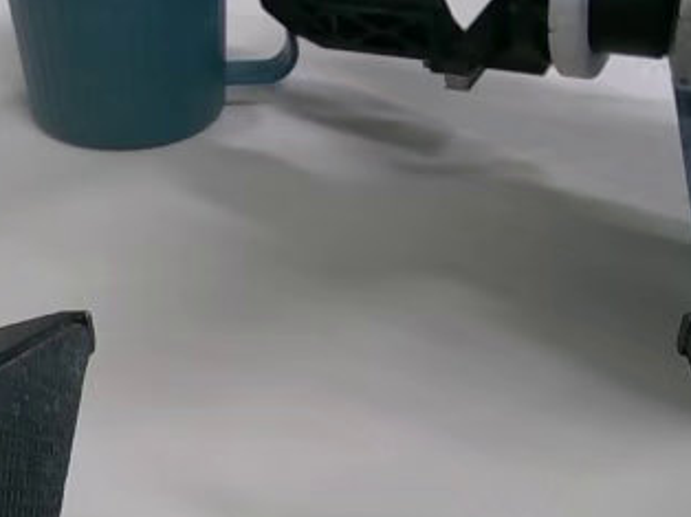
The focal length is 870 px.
(1) Which of point (474,375) and point (342,150) is the camera farther from? Reply in plain English.
Solution: Between point (474,375) and point (342,150), the more distant from the lens is point (342,150).
(2) Give me the range from the camera to point (185,53). Reply in plain English.
Solution: Judging by eye, point (185,53) is 29.6 cm from the camera.
(3) Does point (452,487) sit beyond the 8 cm mark from the camera? Yes or no?
Solution: Yes.
(4) Of point (207,282) and point (27,350), which sits deeper in the scene? Reply in plain English.
Solution: In this photo, of point (207,282) and point (27,350), the more distant one is point (207,282).
(5) Along the viewing direction, how far away is point (320,311)? Reply in plain English.
Solution: The distance between the lens and point (320,311) is 24.2 cm.
